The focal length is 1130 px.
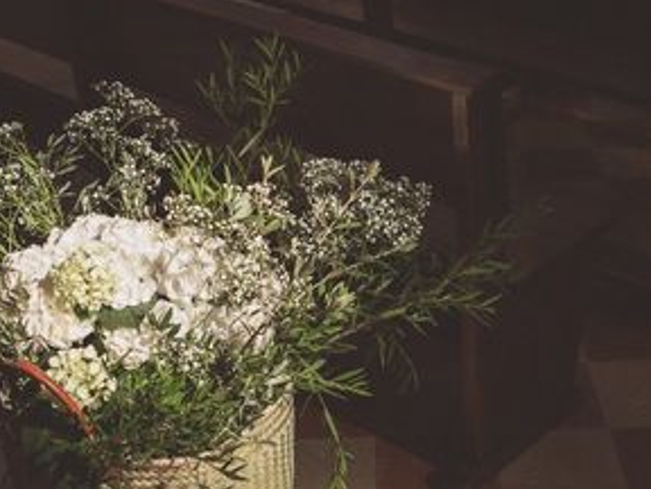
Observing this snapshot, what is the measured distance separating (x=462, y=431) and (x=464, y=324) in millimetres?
311

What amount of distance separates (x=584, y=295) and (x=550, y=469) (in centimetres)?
41

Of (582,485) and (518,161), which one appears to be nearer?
(582,485)

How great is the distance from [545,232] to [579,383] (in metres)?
0.56

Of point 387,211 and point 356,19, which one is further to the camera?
point 356,19

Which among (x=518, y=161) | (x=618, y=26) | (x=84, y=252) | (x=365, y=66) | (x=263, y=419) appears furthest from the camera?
(x=518, y=161)

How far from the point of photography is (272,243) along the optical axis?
2.01 meters

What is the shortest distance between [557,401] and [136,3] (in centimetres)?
144

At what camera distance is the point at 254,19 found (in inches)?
101

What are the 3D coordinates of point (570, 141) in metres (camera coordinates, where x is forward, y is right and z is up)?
(4.27, 0.94, 0.39)

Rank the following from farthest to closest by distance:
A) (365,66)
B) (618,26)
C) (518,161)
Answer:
(518,161) > (618,26) > (365,66)

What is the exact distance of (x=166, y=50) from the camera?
2882mm

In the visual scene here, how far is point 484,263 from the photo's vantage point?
1.80 m

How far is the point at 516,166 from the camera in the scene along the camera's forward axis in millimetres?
4089

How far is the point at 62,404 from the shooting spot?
1.70 meters

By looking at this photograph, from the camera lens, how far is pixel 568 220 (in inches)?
100

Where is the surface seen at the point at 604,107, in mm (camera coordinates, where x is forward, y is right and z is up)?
(4557, 1150, 562)

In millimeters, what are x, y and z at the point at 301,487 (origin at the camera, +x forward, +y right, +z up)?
(2592, -50, -543)

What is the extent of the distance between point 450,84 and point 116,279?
81 centimetres

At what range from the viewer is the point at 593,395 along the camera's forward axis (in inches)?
112

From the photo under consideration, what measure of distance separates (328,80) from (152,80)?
0.73 metres

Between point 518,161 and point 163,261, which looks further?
point 518,161

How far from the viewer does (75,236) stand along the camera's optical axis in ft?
5.51
